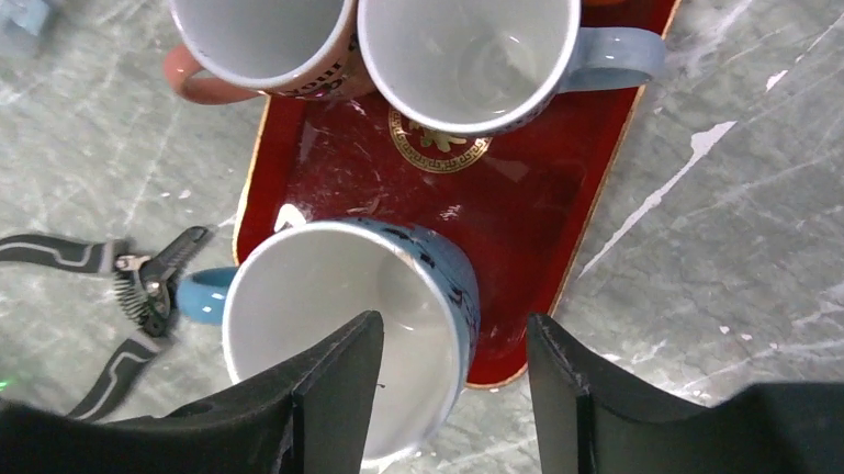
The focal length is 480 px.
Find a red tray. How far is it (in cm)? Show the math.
Pixel: (348, 161)
Edge pixels: (263, 120), (576, 246)
Size in the image = sqrt((576 - 263)^2 + (246 - 120)^2) = 337 px
Actual size ≈ 16.6 cm
Distance from the camera = focal length * actual size / size in the image = 480 * 16.6 / 337 = 23.6 cm
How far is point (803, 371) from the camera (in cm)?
22.9
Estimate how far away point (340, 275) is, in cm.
20.8
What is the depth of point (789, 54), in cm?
20.9
